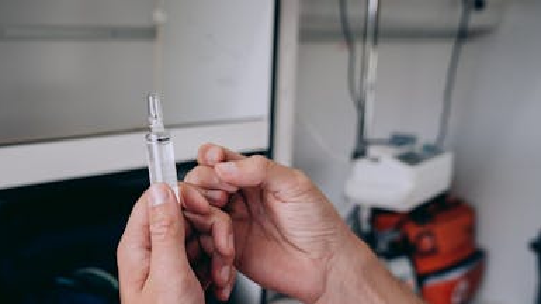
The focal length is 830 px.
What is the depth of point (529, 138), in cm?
268.2
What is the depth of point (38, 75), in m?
1.875
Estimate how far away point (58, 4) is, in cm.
186.1
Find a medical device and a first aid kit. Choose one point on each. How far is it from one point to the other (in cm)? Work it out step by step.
Medical device: pixel (399, 176), depth ≈ 207.3 cm
First aid kit: pixel (436, 249), depth ≈ 244.1 cm
Difference in the image plane ≈ 27.5 cm
Depth difference = 244.1 - 207.3 = 36.8 cm
Straight-line distance = √(difference in the image plane² + depth difference²) = √(27.5² + 36.8²) = 45.9 cm
